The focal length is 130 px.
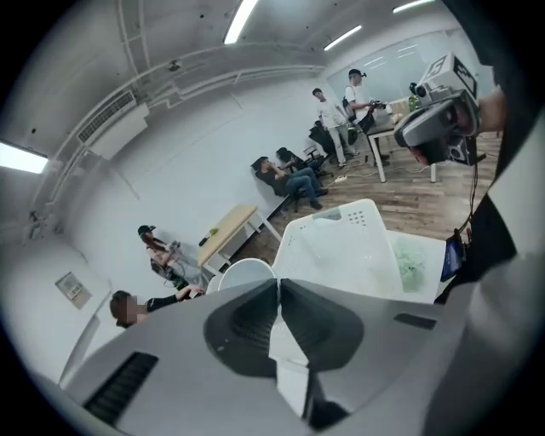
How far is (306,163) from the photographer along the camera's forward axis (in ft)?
8.85

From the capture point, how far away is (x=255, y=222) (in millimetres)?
2649

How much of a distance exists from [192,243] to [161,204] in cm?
85.1

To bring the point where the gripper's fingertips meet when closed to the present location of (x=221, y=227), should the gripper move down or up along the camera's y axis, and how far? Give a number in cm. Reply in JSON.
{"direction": "down", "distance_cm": 10.8}

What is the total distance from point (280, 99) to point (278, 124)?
2.724 ft

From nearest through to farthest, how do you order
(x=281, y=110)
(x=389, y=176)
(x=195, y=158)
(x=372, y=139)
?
1. (x=372, y=139)
2. (x=389, y=176)
3. (x=195, y=158)
4. (x=281, y=110)

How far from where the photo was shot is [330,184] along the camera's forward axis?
2.43 m

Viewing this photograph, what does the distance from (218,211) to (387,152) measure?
3504mm

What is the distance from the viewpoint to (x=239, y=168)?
2374 mm

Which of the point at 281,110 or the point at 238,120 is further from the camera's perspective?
the point at 281,110

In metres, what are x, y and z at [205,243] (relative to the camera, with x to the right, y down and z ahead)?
(-1.025, 0.400, 1.744)

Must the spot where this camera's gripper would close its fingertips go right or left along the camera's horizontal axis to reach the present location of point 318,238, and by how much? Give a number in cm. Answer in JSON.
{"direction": "right", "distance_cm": 13.3}

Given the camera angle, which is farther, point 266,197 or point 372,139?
point 266,197

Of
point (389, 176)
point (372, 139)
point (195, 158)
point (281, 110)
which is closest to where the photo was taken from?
point (372, 139)

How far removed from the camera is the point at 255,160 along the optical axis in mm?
2518

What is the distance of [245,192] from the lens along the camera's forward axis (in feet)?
8.16

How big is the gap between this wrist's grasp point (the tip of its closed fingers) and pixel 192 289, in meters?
1.35

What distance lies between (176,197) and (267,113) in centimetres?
261.9

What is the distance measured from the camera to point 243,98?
2.18 m

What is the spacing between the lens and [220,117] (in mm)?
2038

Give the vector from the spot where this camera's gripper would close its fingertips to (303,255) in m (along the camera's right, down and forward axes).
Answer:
(0.089, 0.078, 0.317)

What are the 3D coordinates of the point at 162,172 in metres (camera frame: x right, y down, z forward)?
(-1.892, -0.747, 1.685)

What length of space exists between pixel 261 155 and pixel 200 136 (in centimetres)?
124.3

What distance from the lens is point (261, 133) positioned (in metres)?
2.50

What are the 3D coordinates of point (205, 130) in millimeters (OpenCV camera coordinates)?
(-1287, -1599, 1951)

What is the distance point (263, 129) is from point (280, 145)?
1.706 ft

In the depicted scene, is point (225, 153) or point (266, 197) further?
point (266, 197)
